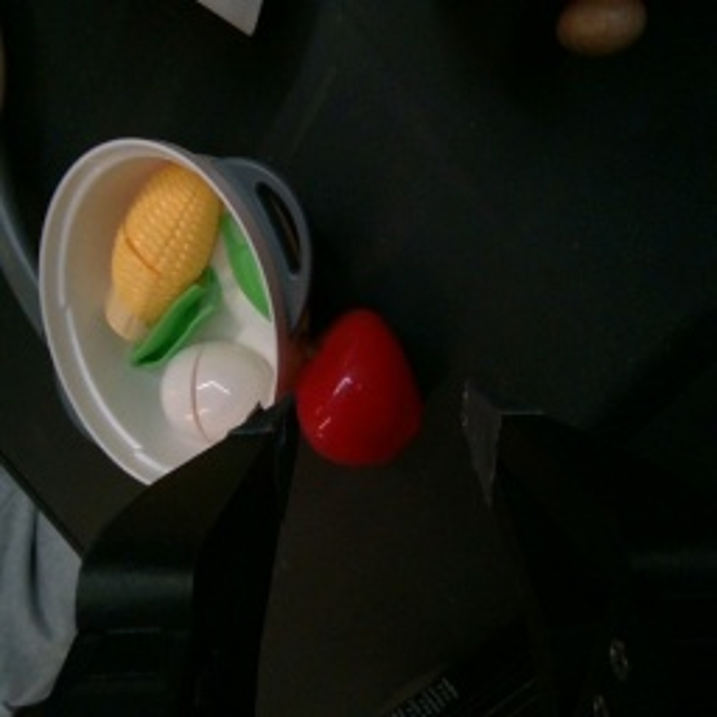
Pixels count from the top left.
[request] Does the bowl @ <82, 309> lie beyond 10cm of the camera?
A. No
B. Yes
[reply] B
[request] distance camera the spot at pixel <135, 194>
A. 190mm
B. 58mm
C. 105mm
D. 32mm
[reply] A
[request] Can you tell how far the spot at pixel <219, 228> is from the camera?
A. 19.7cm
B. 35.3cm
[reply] A
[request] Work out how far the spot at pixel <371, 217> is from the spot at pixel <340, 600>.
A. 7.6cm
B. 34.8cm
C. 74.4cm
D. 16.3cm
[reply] D
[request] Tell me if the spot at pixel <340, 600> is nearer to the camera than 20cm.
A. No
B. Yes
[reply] A
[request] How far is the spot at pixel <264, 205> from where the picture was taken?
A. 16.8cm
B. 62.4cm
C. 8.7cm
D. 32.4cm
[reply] A
